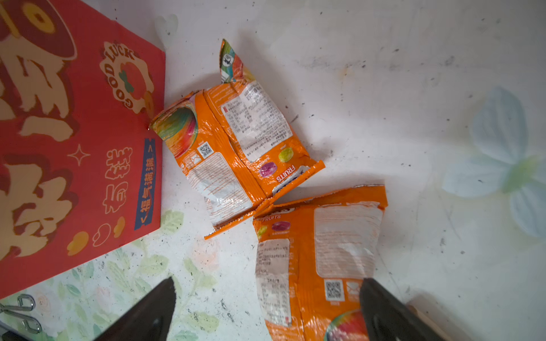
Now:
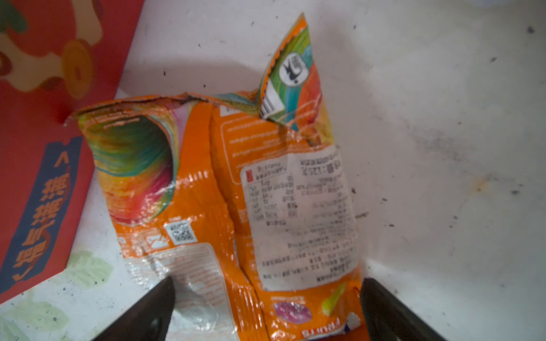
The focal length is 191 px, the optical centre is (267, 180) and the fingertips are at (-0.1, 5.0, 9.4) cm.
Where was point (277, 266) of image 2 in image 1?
[252, 147]
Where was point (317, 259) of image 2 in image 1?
[269, 137]
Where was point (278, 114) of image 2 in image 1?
[227, 79]
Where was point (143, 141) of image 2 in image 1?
[180, 115]
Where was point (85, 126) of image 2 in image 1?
[156, 126]
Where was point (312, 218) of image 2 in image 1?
[259, 117]
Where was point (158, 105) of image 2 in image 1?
[183, 101]
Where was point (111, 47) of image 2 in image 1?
[157, 92]
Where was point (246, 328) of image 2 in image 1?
[249, 189]
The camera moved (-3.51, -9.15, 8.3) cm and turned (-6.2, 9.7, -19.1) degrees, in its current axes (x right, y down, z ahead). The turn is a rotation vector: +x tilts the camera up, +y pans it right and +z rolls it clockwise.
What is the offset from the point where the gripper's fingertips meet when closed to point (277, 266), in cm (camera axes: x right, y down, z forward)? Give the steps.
Same point in image 1: (252, 147)
Lens distortion: small
Without the rotation = (252, 147) rotated by (6.2, -9.7, 19.1) degrees = (234, 116)
Parallax in y = 116 - 266 = -150 px
Pixels from centre = 116 - 180 = -64 px
Depth = (focal length · move down - pixels from centre · move ahead) / parallax = (191 · (-9.15) - (-64) · 8.3) / (-150) = (-1747.65 - (-531.2)) / (-150) = -1216.45 / (-150) = 8.1 cm
Right of the camera ≈ 0.4 cm
Down from the camera ≈ 3.4 cm
Offset = (right, down, depth) - fingertips = (0.4, 3.4, 8.1) - (-0.1, 5.0, 9.4) = (0.5, -1.6, -1.3) cm
Between the fingers? no
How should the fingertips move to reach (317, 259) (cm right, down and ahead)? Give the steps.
Same point in image 1: (269, 137)
Lens distortion: small, but non-square pixels can throw off triangulation
Depth by eye ≈ 8.8 cm
Right of the camera ≈ 2.3 cm
Down from the camera ≈ 3.4 cm
Offset = (right, down, depth) - fingertips = (2.3, 3.4, 8.8) - (-0.1, 5.0, 9.4) = (2.4, -1.6, -0.6) cm
Between the fingers? maybe
